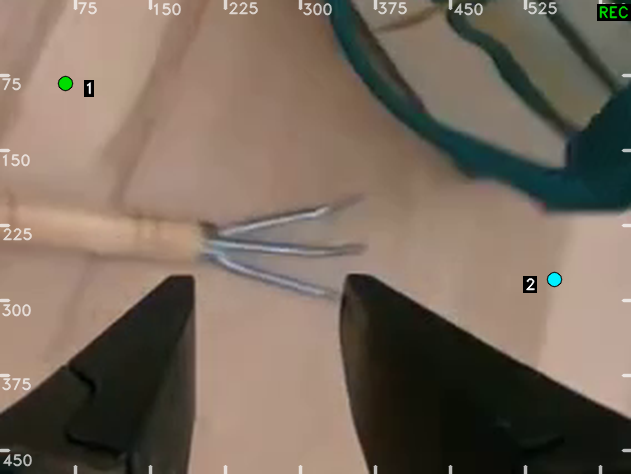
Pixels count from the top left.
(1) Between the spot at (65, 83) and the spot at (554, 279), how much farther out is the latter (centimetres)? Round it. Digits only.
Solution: 9
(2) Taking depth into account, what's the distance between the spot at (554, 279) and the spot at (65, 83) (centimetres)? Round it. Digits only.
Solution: 22
